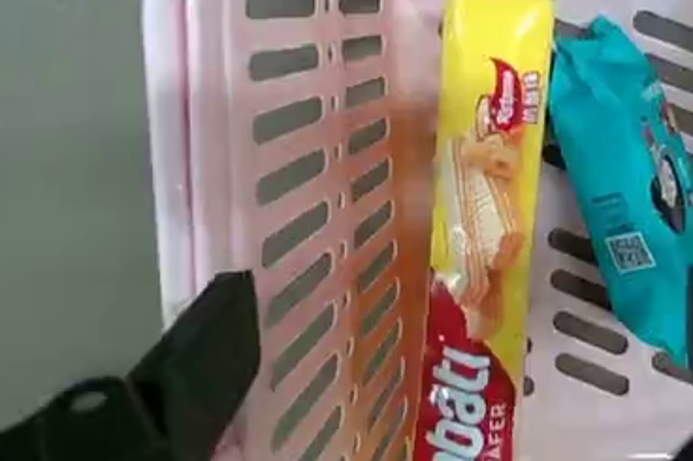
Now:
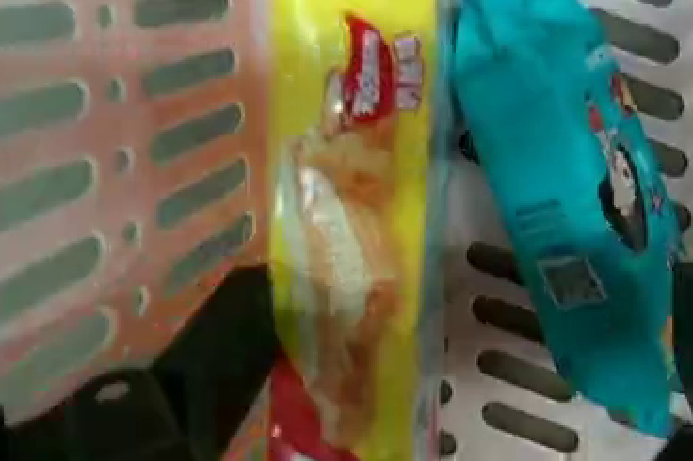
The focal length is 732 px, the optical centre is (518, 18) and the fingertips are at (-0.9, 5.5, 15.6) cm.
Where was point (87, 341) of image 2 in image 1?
[322, 271]
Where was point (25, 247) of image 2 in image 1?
[297, 204]
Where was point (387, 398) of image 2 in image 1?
[510, 311]
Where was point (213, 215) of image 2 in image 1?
[374, 197]
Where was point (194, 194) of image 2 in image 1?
[367, 180]
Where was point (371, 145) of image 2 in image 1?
[507, 144]
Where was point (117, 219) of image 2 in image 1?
[335, 190]
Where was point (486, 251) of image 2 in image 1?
[564, 234]
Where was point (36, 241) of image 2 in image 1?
[301, 201]
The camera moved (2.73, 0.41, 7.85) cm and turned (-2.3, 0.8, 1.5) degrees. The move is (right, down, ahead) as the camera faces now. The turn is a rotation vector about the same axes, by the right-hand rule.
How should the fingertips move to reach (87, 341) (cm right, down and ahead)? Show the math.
Same point in image 1: (322, 271)
Lens distortion: small
With the camera's turn undone = (322, 271) rotated by (2.3, -0.8, -1.5) degrees = (320, 245)
Shift in x = 320 − 87 = 233 px
Pixels from centre = 320 − 518 = -198 px
Depth = (focal length × move right − pixels from centre × move ahead) ÷ shift = (732 × 2.73 − (-198) × 7.85) ÷ 233 = (1998.36 − (-1554.3)) ÷ 233 = 3552.66 ÷ 233 = 15.2 cm
Right of the camera ≈ -9.1 cm
Down from the camera ≈ 6.8 cm
From the fingertips = (right, down, depth) − fingertips = (-9.1, 6.8, 15.2) − (-0.9, 5.5, 15.6) = (-8.2, 1.3, -0.4) cm
Between the fingers? no
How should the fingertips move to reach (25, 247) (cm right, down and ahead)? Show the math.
Same point in image 1: (297, 204)
Lens distortion: small
With the camera's turn undone = (297, 204) rotated by (2.3, -0.8, -1.5) degrees = (293, 180)
Shift in x = 293 − 25 = 268 px
Pixels from centre = 293 − 518 = -225 px
Depth = (focal length × move right − pixels from centre × move ahead) ÷ shift = (732 × 2.73 − (-225) × 7.85) ÷ 268 = (1998.36 − (-1766.25)) ÷ 268 = 3764.61 ÷ 268 = 14.0 cm
Right of the camera = (x − centre x) × depth ÷ focal length = (25 − 518) × 14.0 ÷ 732 = -9.4 cm
Down from the camera = (y − centre y) × depth ÷ focal length = (247 − 18) × 14.0 ÷ 732 = 4.4 cm
From the fingertips = (right, down, depth) − fingertips = (-9.4, 4.4, 14.0) − (-0.9, 5.5, 15.6) = (-8.5, -1.1, -1.6) cm
Between the fingers? no
